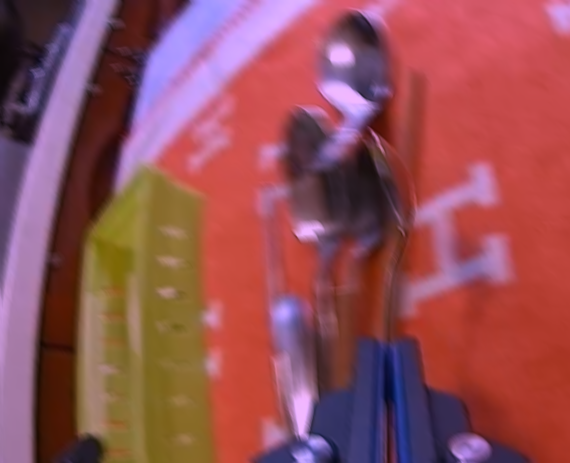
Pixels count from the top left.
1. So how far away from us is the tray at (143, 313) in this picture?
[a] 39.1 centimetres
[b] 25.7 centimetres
b
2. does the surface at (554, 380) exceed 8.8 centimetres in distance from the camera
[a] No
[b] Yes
b
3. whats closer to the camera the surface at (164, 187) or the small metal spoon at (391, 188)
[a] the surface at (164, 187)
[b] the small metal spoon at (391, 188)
b
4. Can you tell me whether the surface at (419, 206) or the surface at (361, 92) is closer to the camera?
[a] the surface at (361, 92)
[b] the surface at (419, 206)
b
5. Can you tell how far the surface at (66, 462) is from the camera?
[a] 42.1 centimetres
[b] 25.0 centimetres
b
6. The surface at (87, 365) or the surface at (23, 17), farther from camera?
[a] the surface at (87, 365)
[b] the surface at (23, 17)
b
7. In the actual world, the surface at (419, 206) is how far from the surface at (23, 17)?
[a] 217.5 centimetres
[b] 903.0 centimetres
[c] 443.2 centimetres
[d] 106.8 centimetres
d
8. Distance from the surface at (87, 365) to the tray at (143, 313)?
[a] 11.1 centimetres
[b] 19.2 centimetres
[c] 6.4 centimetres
a
